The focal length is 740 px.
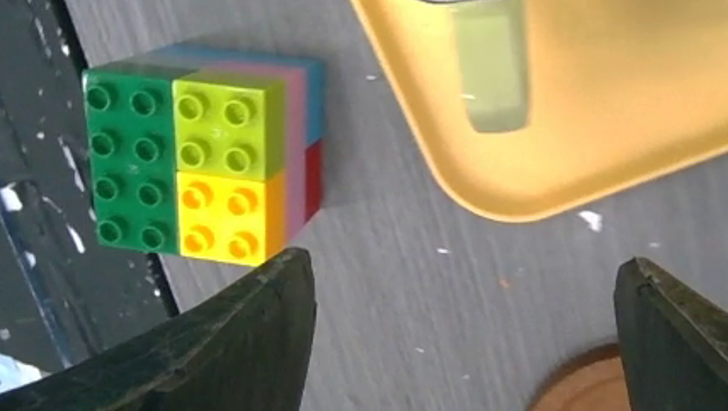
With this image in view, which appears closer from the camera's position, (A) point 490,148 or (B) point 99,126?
(B) point 99,126

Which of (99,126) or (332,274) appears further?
(332,274)

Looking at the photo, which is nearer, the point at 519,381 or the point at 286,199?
the point at 286,199

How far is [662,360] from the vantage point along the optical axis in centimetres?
10.8

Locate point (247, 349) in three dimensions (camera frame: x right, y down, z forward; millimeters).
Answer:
(-16, 21, 111)

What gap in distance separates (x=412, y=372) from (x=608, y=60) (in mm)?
163

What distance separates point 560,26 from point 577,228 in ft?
0.268

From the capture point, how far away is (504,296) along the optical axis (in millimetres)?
308

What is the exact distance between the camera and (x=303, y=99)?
0.911 ft

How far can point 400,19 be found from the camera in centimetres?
27.7

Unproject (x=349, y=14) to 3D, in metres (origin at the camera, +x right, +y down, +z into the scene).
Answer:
(-0.005, -0.074, 0.285)

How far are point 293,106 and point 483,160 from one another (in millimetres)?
77

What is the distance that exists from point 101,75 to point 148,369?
0.187 meters

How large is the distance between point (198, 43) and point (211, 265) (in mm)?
99

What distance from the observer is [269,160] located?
0.835 feet

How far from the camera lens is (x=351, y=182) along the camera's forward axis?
1.016 ft

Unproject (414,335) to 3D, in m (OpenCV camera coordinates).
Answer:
(0.023, 0.057, 0.327)

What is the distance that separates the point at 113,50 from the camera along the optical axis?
0.318 meters

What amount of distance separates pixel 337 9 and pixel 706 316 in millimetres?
214

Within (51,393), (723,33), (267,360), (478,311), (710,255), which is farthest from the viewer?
(478,311)

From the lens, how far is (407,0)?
0.274 m

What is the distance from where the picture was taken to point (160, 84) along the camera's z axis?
0.252 metres

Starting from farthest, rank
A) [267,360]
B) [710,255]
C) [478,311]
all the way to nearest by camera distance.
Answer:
[478,311], [710,255], [267,360]
